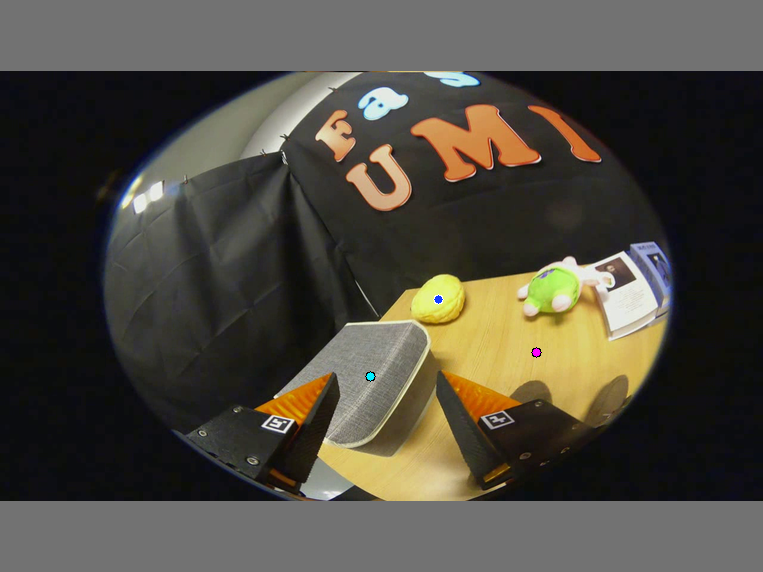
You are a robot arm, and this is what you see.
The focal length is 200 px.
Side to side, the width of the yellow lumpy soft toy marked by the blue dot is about 6.1 inches.
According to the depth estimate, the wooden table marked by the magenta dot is 11.7 inches from the camera.
